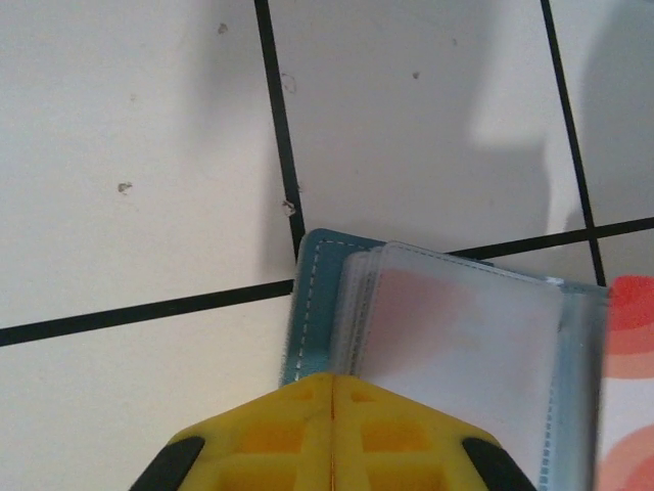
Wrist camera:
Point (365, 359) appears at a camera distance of 10.2 cm.
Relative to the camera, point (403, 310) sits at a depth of 10.4 cm.
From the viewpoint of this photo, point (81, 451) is 9.2 cm away.
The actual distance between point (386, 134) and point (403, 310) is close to 5.2 cm.
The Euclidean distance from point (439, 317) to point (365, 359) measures 2.3 cm.
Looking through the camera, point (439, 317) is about 10.7 cm away.
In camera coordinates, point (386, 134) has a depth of 11.9 cm.
